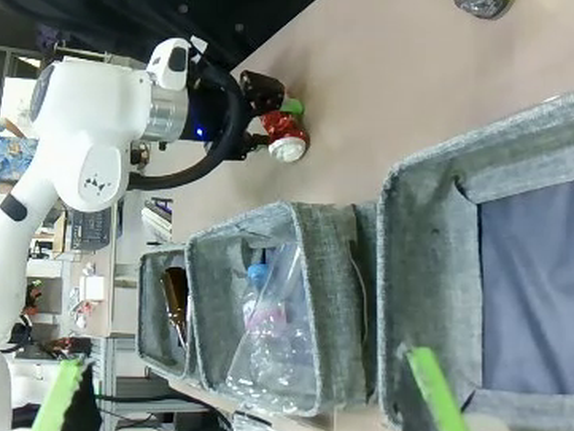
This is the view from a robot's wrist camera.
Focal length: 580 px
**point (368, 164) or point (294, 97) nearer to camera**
Point (368, 164).

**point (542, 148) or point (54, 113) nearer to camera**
Point (542, 148).

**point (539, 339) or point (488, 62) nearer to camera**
Point (539, 339).

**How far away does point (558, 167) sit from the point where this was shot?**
~0.408 metres.

